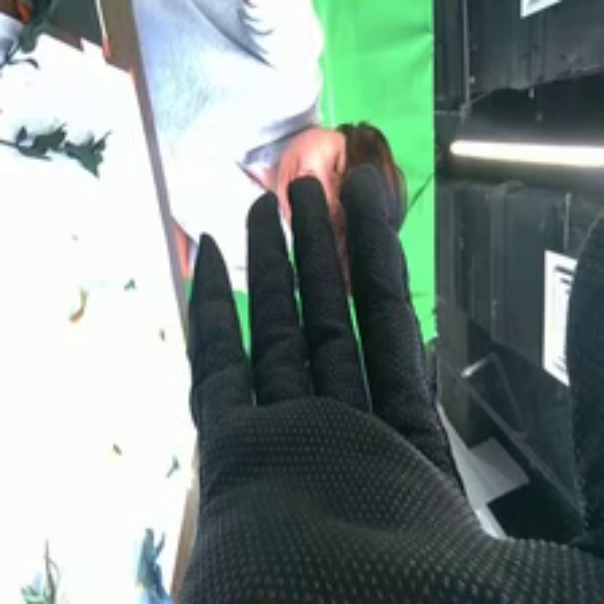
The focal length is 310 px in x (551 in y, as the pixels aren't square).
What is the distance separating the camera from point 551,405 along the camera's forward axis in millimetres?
2153

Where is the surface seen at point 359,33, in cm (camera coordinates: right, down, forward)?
(23.2, -63.3, 128.2)

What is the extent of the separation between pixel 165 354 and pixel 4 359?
22.2cm

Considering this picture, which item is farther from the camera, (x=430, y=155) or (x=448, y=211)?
(x=448, y=211)

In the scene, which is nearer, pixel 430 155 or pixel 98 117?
pixel 98 117

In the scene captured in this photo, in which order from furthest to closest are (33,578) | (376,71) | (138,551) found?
1. (376,71)
2. (138,551)
3. (33,578)

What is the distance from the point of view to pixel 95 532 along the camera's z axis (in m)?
0.207

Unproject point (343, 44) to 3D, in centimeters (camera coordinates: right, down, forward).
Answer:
(16.3, -60.6, 128.0)

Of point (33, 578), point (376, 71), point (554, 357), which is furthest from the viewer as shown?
point (554, 357)

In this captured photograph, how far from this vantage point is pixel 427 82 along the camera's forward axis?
136.1 cm

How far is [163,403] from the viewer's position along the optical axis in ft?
1.147

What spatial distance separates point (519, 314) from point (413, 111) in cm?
127.4

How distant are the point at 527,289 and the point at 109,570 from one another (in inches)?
92.67

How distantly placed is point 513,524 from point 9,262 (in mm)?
3295

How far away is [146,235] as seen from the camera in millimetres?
377

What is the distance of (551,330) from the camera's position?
1.847 m

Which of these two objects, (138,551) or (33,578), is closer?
(33,578)

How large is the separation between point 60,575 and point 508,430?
297.4 centimetres

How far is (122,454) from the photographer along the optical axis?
0.251m

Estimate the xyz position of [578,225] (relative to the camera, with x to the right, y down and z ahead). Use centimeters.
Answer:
(149.8, -23.0, 165.5)

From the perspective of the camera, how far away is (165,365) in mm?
374

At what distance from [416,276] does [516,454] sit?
208.3 cm

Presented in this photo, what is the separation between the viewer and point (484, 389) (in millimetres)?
2676
